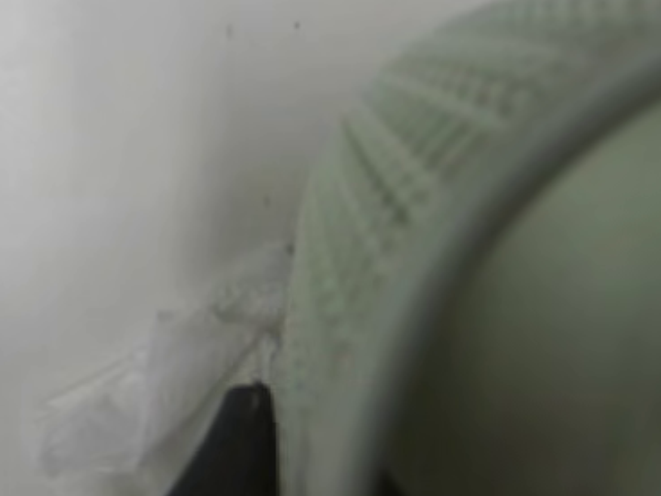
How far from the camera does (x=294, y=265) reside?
0.578 ft

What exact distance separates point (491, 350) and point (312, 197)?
0.045 m

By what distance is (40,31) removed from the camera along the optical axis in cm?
16.0

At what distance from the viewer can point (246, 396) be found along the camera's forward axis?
0.115 meters

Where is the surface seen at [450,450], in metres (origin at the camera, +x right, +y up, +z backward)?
(0.022, -0.037, -0.164)

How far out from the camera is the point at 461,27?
0.562ft

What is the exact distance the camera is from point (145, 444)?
170 mm

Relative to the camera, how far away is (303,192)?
17.6 cm

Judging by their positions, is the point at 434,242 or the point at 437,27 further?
the point at 437,27

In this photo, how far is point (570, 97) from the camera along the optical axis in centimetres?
15.4

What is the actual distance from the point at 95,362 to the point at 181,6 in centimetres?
7.3

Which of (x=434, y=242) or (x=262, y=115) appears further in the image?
(x=262, y=115)

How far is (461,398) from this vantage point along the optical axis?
16.3cm

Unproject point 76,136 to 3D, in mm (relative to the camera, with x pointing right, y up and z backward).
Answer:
(-49, 21, -166)

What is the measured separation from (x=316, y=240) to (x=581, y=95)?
0.054m

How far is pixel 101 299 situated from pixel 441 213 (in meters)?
0.071

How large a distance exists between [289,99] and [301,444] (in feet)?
0.287

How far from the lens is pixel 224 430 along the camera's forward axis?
0.103m

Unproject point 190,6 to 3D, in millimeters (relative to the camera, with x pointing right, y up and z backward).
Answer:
(-26, 46, -164)

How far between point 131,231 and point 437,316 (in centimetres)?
6.2
